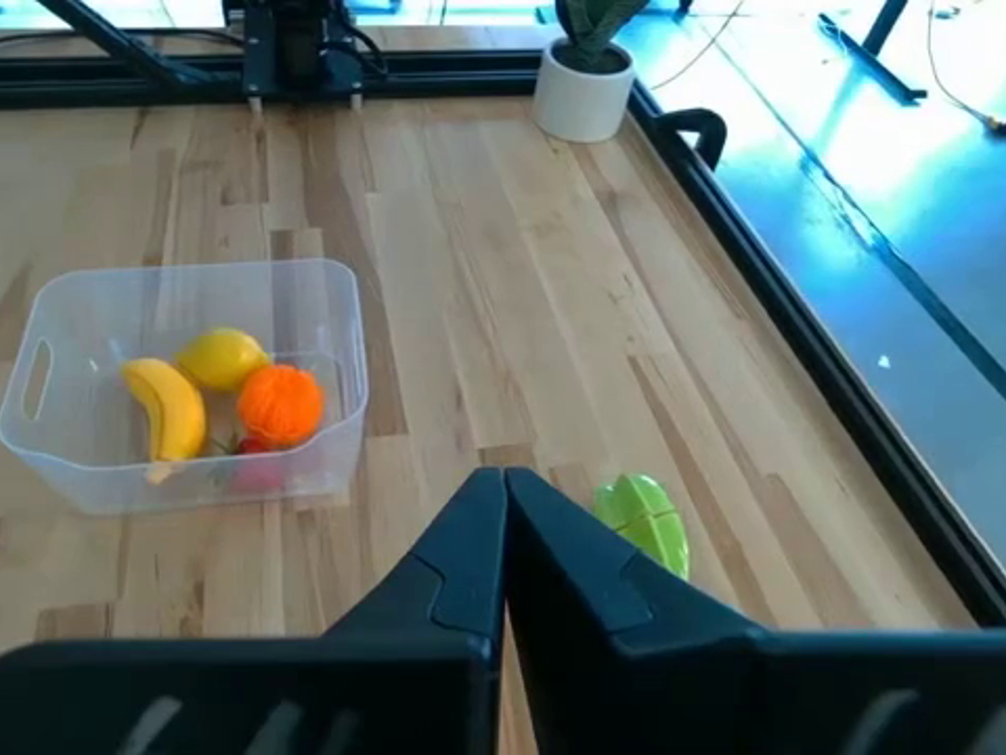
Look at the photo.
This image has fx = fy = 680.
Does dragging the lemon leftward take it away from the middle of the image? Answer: yes
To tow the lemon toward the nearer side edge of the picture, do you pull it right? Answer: no
